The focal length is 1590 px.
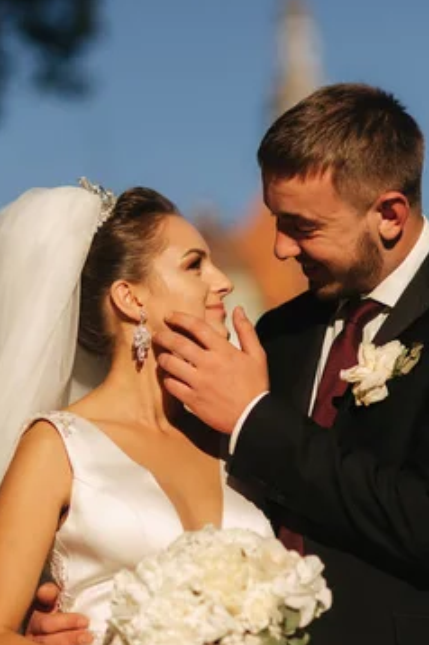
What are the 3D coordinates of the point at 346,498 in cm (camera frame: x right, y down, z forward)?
(31, 41, 370)

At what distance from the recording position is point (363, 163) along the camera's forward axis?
4147 millimetres

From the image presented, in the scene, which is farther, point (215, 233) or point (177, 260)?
point (215, 233)

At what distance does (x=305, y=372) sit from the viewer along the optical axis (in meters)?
4.35

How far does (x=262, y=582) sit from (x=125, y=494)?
71 centimetres

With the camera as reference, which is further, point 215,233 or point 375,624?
point 215,233

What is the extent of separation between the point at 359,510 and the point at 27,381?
1.04 m

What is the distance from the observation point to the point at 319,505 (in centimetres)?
374

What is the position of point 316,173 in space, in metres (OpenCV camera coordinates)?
(0.27, -0.39, 4.14)

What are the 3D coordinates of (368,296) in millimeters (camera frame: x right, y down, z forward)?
(408, -69, 4199)

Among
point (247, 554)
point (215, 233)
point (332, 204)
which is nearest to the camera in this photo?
point (247, 554)

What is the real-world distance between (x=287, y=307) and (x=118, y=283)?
0.61m

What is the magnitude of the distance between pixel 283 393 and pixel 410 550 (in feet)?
2.65

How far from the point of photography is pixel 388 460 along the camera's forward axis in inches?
153

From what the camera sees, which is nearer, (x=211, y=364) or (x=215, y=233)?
(x=211, y=364)

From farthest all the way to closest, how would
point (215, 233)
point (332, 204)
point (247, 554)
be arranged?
point (215, 233) → point (332, 204) → point (247, 554)

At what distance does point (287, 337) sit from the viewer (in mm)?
4542

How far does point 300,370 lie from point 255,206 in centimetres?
5617

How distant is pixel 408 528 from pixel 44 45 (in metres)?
7.68

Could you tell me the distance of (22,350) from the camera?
4268 mm

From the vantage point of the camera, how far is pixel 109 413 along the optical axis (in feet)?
14.0

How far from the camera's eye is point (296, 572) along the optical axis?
134 inches

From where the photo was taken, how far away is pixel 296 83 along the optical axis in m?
62.7
